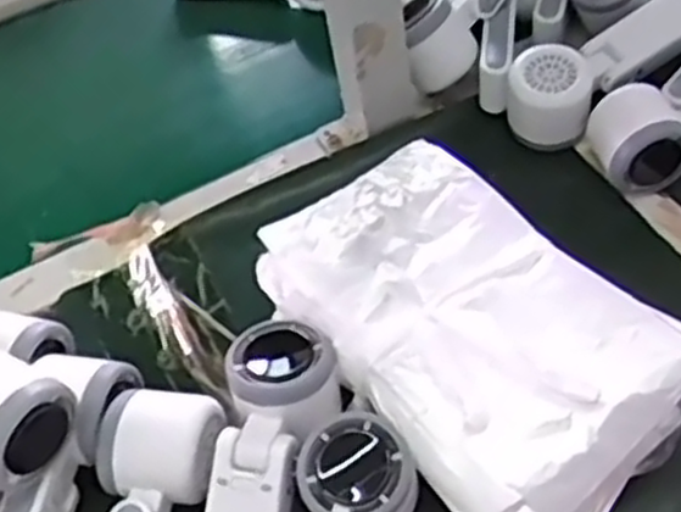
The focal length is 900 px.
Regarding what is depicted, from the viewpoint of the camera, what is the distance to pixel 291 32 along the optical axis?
81.9 cm

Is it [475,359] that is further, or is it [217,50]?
[217,50]

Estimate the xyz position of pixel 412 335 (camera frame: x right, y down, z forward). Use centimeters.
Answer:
(3.9, 4.4, 49.1)

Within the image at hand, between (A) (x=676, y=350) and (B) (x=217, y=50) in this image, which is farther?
(B) (x=217, y=50)

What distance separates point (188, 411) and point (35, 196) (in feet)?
0.85

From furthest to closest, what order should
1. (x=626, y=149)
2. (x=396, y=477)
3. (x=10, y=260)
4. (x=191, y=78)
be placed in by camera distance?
1. (x=191, y=78)
2. (x=10, y=260)
3. (x=626, y=149)
4. (x=396, y=477)

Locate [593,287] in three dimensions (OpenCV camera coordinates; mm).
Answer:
(148, 18, 516)

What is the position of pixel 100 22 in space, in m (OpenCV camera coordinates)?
(-0.210, -0.205, 0.818)

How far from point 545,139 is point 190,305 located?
271mm

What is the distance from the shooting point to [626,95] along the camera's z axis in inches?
23.39

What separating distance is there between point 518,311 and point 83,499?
260mm

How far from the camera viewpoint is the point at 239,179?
66.8 centimetres

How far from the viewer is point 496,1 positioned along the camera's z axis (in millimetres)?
689

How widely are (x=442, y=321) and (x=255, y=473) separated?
0.13 meters

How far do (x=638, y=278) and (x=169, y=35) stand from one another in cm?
45.5

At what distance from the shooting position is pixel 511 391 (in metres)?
0.47

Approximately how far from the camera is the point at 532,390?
0.47 m

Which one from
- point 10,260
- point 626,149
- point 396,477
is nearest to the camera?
point 396,477

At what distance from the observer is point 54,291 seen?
2.043 ft

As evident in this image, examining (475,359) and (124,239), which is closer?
(475,359)

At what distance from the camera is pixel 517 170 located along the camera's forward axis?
0.65 m

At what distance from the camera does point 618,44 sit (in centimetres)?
63.0

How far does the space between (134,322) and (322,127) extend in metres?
0.20
